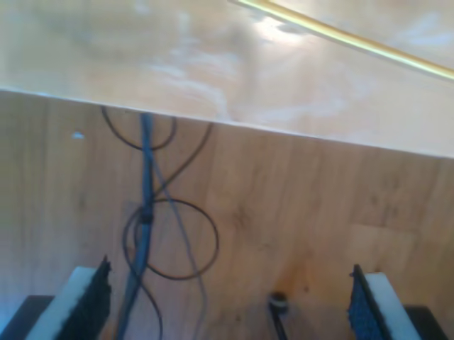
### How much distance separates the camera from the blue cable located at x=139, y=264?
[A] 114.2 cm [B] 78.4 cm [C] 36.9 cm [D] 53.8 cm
[A] 114.2 cm

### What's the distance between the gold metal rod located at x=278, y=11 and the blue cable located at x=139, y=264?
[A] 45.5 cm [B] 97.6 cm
[B] 97.6 cm

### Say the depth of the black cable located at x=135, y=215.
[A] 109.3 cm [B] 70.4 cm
[A] 109.3 cm

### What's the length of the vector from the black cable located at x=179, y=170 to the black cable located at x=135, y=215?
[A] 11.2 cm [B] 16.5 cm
[B] 16.5 cm

